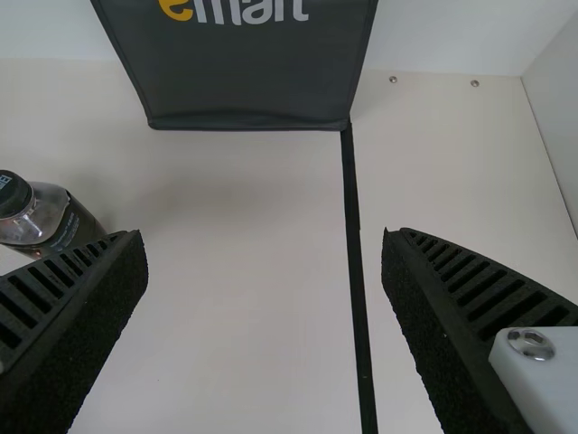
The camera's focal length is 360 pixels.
Roughly how far is the point at (534,267) from the point at (287,347) in the actual scene? Tell me briefly.
34.0 cm or so.

What distance is the point at (246,279) from the camera at? Tell me briefly.
I'd estimate 43.5 cm.

Would you say the point at (141,267) sits under 20 cm away from the camera? Reply YES or NO.
YES

what is distance of the point at (362,188) to the camera
Tell me briefly.
Roughly 49.8 cm.

From the camera's point of view, is the point at (287,347) more than 80 cm away? Reply YES or NO.
NO

Along the viewing direction, how far away is the point at (445,187)? Tell me briefly.
Close to 50.5 cm.

Determine whether the point at (442,306) or the point at (534,267) is closer to the camera. Tell me briefly.
Looks like the point at (442,306).

